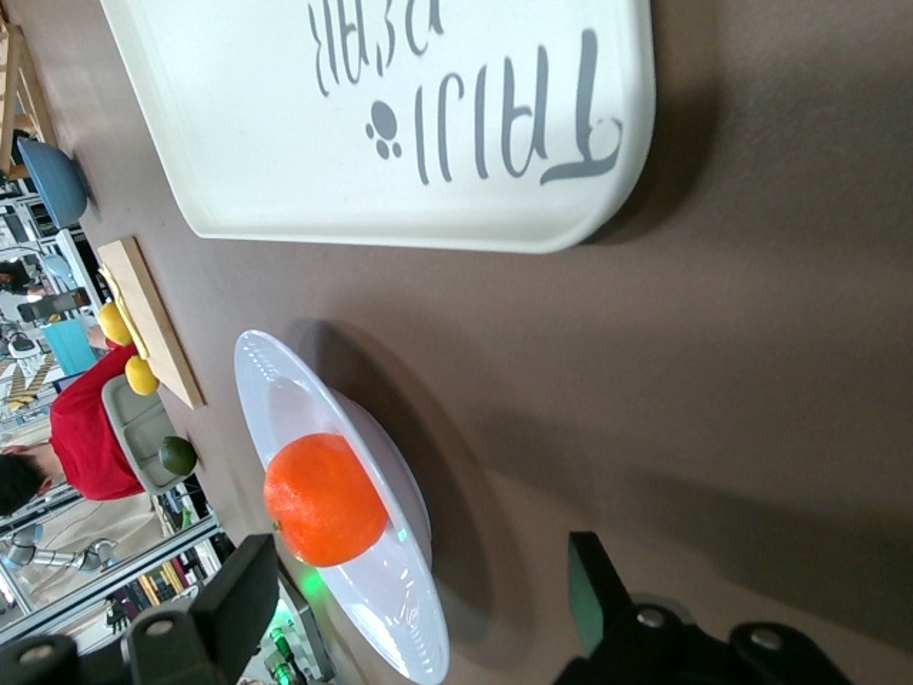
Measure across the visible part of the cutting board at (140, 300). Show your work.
Actual span: about 23.8 cm
Edge pixels: (115, 242), (184, 402)
Apparent span = sqrt((184 - 115)^2 + (402 - 242)^2) = 174 px
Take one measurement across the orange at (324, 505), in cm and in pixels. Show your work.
Actual span: about 6.9 cm
Edge pixels: (291, 444), (353, 557)
Apparent span = sqrt((353 - 291)^2 + (557 - 444)^2) = 129 px
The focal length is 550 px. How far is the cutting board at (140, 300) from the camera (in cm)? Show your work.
Distance from the camera = focal length * actual span / apparent span = 550 * 23.8 / 174 = 75.2 cm
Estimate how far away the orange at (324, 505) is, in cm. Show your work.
Distance from the camera = focal length * actual span / apparent span = 550 * 6.9 / 129 = 29.4 cm
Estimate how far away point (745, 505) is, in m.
0.14
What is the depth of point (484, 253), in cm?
17.9
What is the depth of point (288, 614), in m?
0.75
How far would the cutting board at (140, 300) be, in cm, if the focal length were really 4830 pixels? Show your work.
Distance from the camera = focal length * actual span / apparent span = 4830 * 23.8 / 174 = 660.7 cm
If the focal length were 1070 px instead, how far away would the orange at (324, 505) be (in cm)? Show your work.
Distance from the camera = focal length * actual span / apparent span = 1070 * 6.9 / 129 = 57.2 cm
